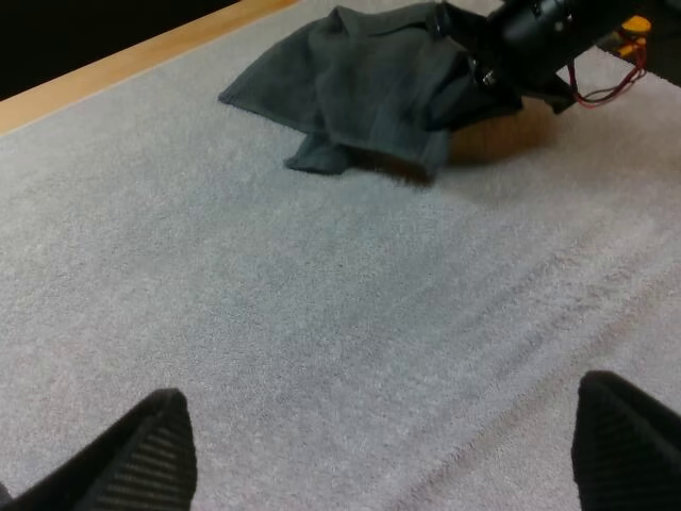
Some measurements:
**In this picture, how far from the camera is the crumpled towel at (351,80)? No need to be exact.**
approximately 0.58 meters

**In this photo, does pixel (255,227) lie less than 0.2 meters from the point the shot was taken from?**
no

**which one closer to camera, pixel (368,326) or pixel (190,124)?**
pixel (368,326)

**Tell which is farther away: pixel (19,361) or pixel (21,242).**
pixel (21,242)

